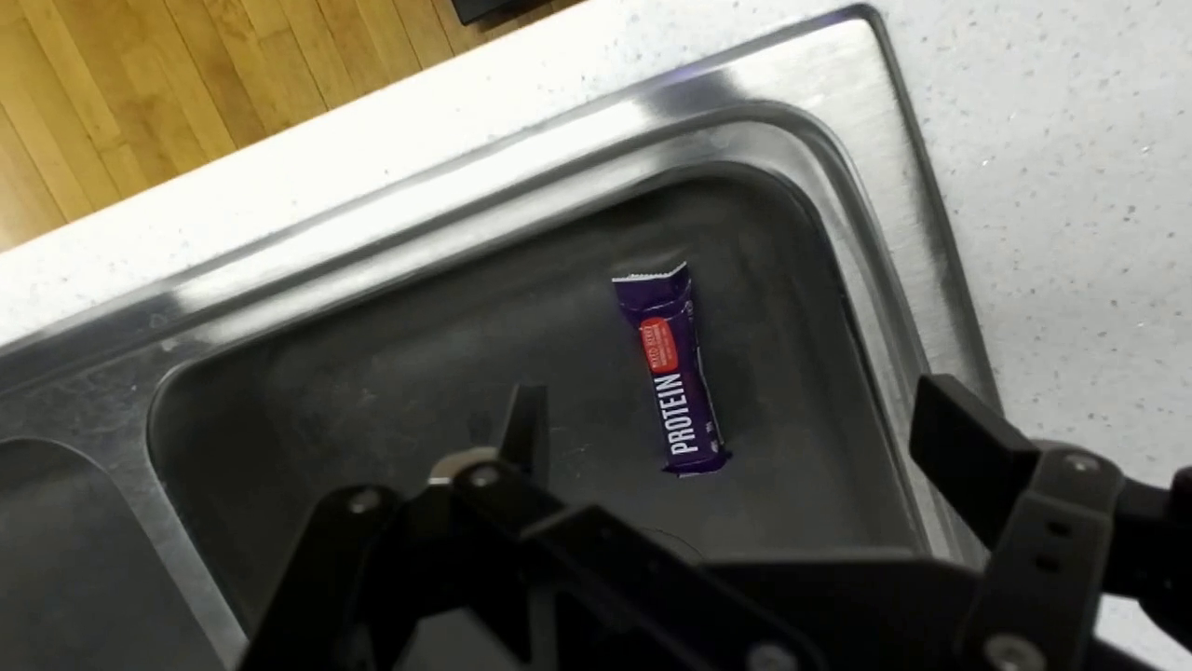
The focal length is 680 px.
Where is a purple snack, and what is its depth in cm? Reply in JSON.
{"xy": [672, 382], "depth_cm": 43.7}
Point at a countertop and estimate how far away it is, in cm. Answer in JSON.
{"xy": [1100, 232], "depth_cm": 29.8}
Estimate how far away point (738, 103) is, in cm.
29.0
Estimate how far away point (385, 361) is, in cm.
46.3
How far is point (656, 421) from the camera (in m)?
0.464
